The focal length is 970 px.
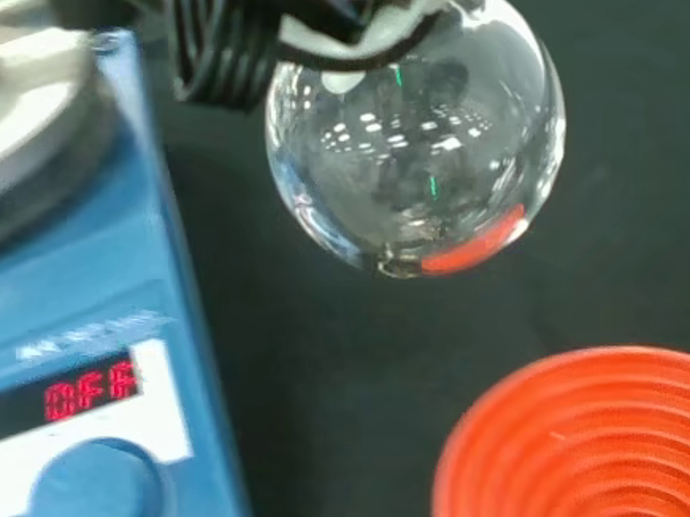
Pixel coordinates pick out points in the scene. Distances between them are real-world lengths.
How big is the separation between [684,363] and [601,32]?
26.0 centimetres

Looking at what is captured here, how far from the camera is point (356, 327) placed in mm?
357

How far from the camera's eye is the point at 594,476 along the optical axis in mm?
257

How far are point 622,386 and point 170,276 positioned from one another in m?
0.146

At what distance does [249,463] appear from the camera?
12.59 inches

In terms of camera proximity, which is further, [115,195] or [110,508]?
[115,195]

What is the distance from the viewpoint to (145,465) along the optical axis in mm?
265

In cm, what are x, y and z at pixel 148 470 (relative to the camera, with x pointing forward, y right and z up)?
(26.5, -5.3, -5.8)

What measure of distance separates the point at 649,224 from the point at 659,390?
0.412ft

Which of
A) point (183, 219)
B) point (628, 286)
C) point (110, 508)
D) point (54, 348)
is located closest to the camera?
point (110, 508)

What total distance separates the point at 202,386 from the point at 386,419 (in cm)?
6.9

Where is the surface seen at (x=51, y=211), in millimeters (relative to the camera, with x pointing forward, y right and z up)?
(344, -102, 16)

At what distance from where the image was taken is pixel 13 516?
0.878ft

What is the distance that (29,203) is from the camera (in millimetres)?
337

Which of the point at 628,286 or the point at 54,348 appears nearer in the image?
the point at 54,348

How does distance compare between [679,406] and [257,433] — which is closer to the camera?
[679,406]

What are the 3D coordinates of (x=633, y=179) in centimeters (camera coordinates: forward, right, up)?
(39.0, 11.7, 3.2)

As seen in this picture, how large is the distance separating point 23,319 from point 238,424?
78mm

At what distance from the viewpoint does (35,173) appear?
0.334 m

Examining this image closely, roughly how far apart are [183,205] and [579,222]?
172 mm

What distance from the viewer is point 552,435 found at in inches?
10.17

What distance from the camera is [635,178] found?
391 millimetres

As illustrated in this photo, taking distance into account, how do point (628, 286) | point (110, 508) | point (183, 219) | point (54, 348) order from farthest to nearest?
point (183, 219) > point (628, 286) > point (54, 348) > point (110, 508)
